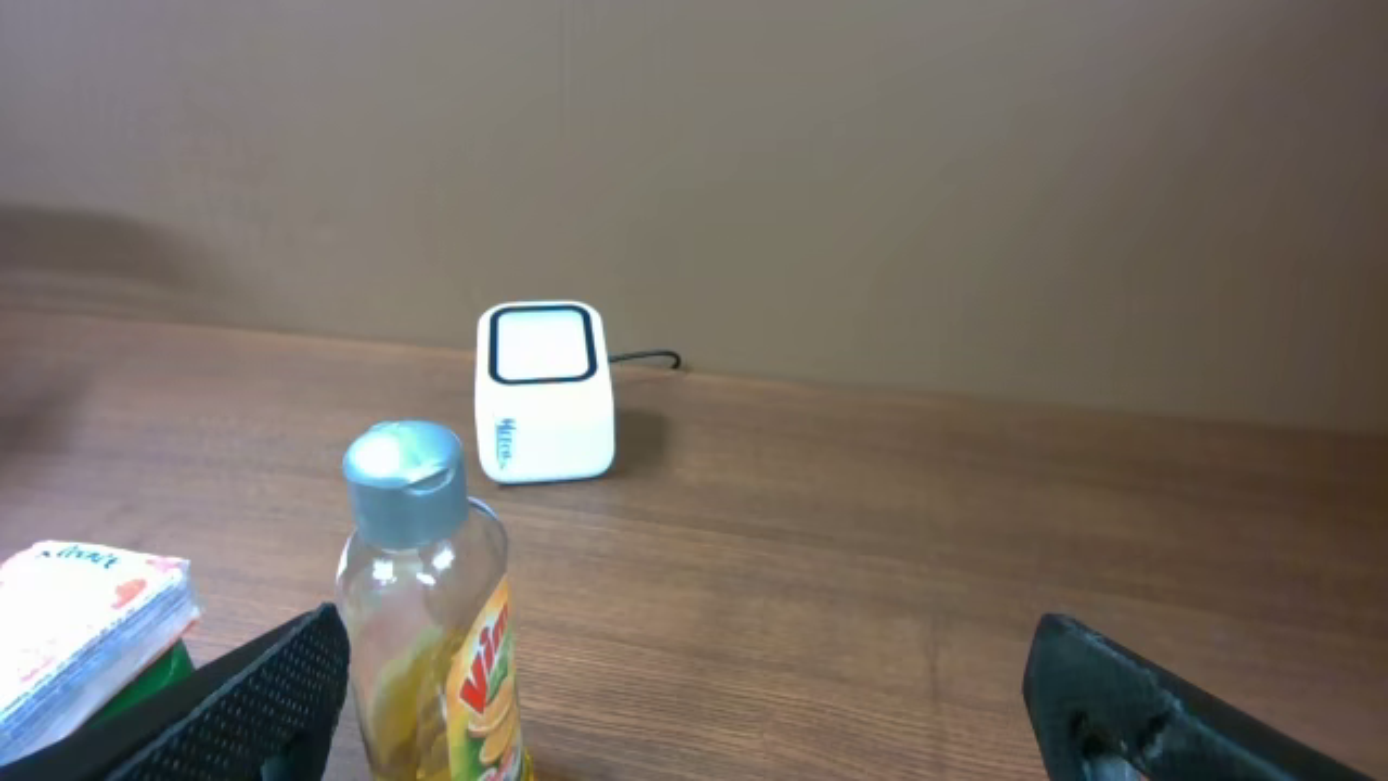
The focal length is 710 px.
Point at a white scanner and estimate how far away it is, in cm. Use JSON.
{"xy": [547, 424], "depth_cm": 45.4}
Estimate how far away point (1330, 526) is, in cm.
45.5
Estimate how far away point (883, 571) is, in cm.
40.1
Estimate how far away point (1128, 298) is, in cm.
55.7
